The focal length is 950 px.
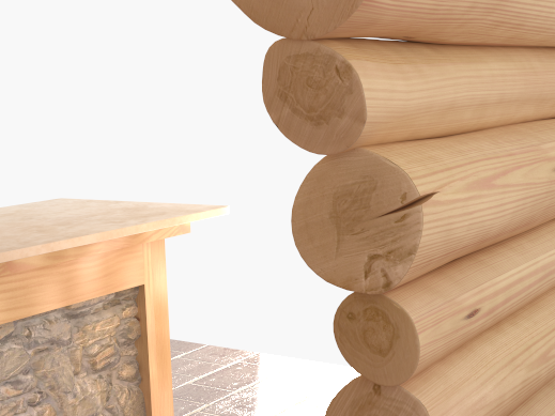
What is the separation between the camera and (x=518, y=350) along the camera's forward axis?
3.66 m

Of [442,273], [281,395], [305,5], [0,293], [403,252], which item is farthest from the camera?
[281,395]

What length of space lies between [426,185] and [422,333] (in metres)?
0.46

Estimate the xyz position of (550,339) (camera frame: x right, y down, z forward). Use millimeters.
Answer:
(1112, 538, 3907)

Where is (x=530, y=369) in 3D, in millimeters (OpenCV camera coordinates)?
(977, 624, 3685)

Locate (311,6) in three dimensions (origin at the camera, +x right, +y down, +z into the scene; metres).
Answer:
(0.09, -0.55, 2.62)

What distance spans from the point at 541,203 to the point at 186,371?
3141mm

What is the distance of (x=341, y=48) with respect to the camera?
2.72 m

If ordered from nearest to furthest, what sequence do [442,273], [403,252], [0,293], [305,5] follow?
[305,5]
[403,252]
[442,273]
[0,293]

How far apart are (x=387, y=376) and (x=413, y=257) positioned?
42cm

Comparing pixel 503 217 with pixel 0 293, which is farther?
pixel 0 293

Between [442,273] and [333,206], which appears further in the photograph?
[442,273]

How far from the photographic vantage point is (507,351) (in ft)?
11.8

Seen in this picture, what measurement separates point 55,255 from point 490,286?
5.64 feet

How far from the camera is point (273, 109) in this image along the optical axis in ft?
9.56

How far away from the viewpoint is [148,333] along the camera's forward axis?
4404 mm

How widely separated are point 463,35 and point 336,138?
2.68ft

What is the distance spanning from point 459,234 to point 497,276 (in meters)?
0.51

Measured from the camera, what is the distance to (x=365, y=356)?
303cm

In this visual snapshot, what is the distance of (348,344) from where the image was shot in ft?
10.0

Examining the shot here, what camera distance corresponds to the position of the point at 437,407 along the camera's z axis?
3051mm

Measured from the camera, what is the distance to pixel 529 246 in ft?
12.7

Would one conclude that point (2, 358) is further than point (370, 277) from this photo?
Yes
